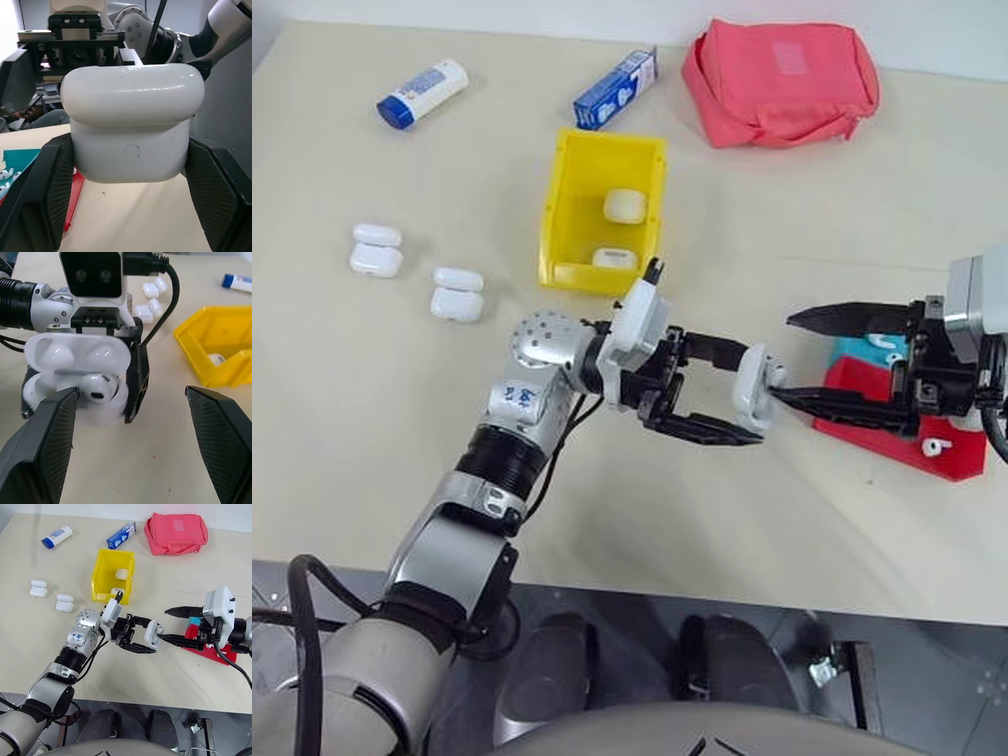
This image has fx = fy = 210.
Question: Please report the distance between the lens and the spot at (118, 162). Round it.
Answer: 9 centimeters.

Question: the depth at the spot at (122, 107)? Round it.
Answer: 7 centimeters.

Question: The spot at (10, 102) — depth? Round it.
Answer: 10 centimeters.

